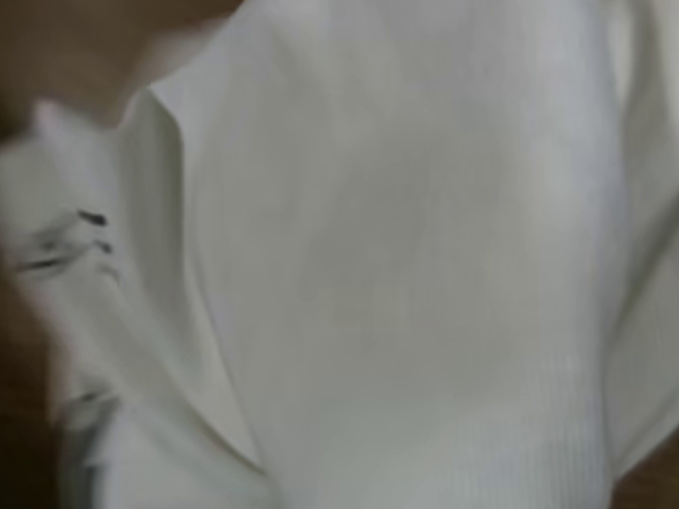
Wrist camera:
Q: What's the z-distance of the surface at column 59, row 19 from the camera, in inches? Format: JSON
A: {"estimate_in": 7}
Q: What's the z-distance of the surface at column 189, row 34 from the camera, in inches? Format: JSON
A: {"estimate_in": 6}
Q: What's the z-distance of the surface at column 112, row 63 from the camera, in inches? Format: JSON
A: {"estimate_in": 7}
Q: What's the z-distance of the surface at column 28, row 461 from the camera, in inches? Format: JSON
A: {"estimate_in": 7}
